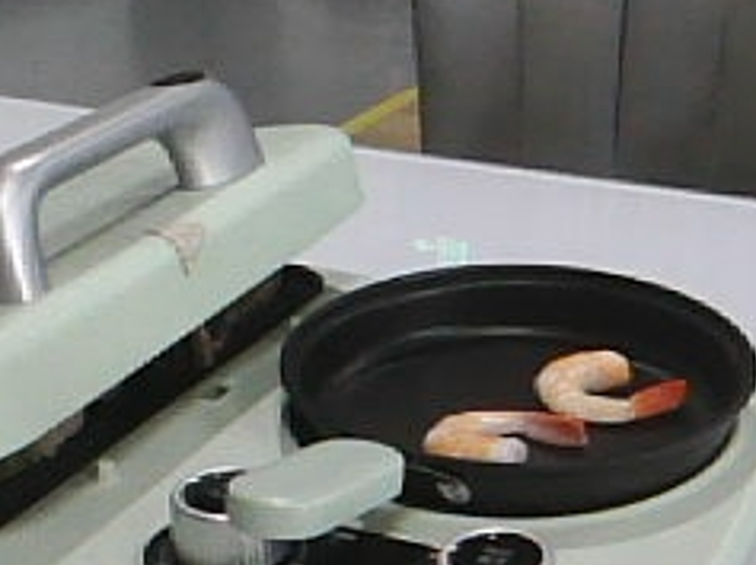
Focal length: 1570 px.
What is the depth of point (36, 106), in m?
1.074
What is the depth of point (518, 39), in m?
1.785
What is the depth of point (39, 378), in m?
0.450
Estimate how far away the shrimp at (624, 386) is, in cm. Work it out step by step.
Real span ≈ 5.3 cm
Endpoints: (537, 386), (687, 386)
Span in the image = 687 - 537 = 150 px
Distance from the camera = focal length * real span / span in the image = 1570 * 5.3 / 150 = 55.5 cm
